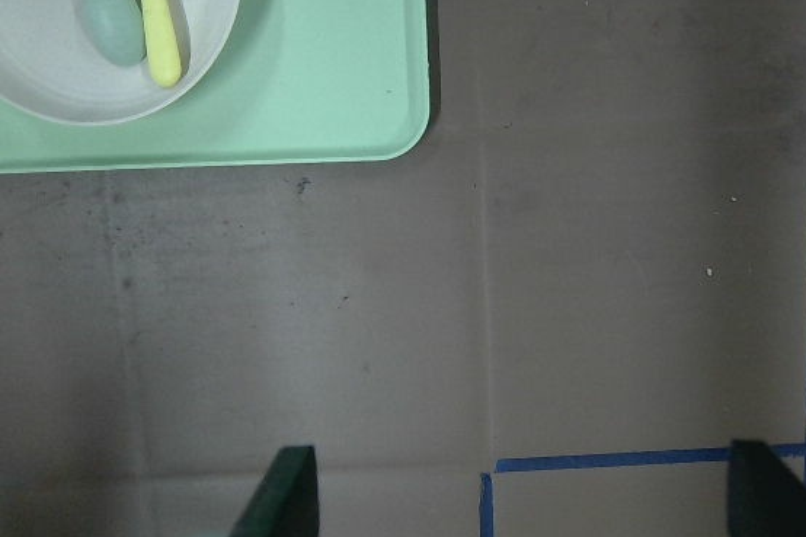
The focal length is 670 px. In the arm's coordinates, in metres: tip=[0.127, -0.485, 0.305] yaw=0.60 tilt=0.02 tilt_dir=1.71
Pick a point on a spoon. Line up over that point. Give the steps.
Spoon: at (108, 10)
Spot straight below the gripper: (483, 267)
Gap right in the picture ~ -0.240 m
Gap up in the picture ~ 0.175 m
Picture right, in the arm's axes = (cos(yaw), sin(yaw)) = (cos(0.60), sin(0.60)) = (0.825, 0.565)
Picture up, in the arm's axes = (-sin(yaw), cos(yaw)) = (-0.565, 0.825)
Move = gap right * picture right + gap up * picture up = -0.240 * (0.825, 0.565) + 0.175 * (-0.565, 0.825) = (-0.297, 0.009) m
Target = tip + move = (0.127, -0.485) + (-0.297, 0.009) = (-0.170, -0.476) m
Distance to move = sqrt((-0.297)**2 + 0.009**2) = 0.297 m
Lined up before the move (within 0.02 m)? 0.297 >= 0.02, so no
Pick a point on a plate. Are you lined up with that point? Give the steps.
Plate: at (56, 76)
Spot straight below the gripper: (483, 267)
Gap right in the picture ~ -0.278 m
Gap up in the picture ~ 0.134 m
Picture right, in the arm's axes = (cos(yaw), sin(yaw)) = (cos(0.60), sin(0.60)) = (0.825, 0.565)
Picture up, in the arm's axes = (-sin(yaw), cos(yaw)) = (-0.565, 0.825)
Move = gap right * picture right + gap up * picture up = -0.278 * (0.825, 0.565) + 0.134 * (-0.565, 0.825) = (-0.305, -0.047) m
Target = tip + move = (0.127, -0.485) + (-0.305, -0.047) = (-0.178, -0.532) m
Distance to move = sqrt((-0.305)**2 + (-0.047)**2) = 0.309 m
Lined up (within 0.02 m)? 0.309 >= 0.02, so no
